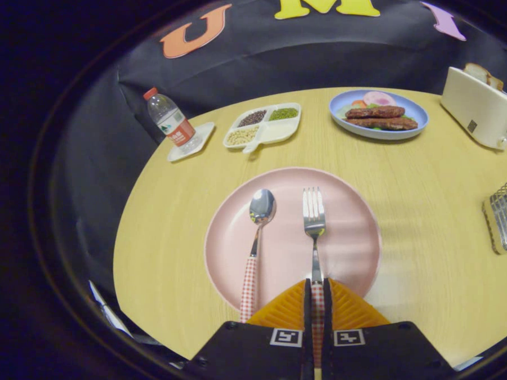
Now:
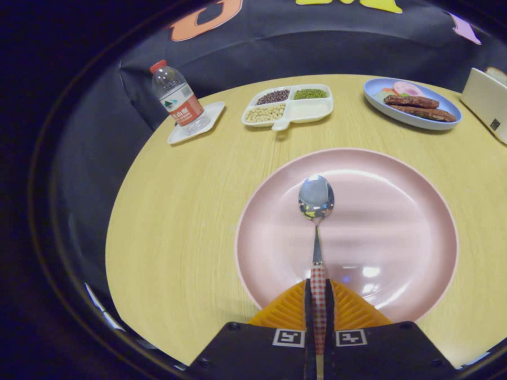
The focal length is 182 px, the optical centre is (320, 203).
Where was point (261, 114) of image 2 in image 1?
[239, 136]
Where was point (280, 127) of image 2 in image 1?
[249, 150]
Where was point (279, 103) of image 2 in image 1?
[255, 125]
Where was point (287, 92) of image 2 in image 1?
[264, 112]
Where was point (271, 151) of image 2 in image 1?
[243, 170]
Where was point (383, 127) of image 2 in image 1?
[341, 142]
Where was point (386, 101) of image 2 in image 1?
[347, 115]
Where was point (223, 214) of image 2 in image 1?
[205, 221]
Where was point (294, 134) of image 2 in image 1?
[263, 154]
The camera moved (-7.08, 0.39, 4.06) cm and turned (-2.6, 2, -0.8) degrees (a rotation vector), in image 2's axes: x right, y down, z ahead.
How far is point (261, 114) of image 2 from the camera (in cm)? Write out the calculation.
Match in image 1: (239, 136)
Lens distortion: too large to triangulate
Depth by eye ≈ 26.2 cm
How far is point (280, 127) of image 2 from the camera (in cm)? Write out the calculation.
Match in image 1: (249, 150)
Lens distortion: too large to triangulate
Depth by eye ≈ 22.4 cm
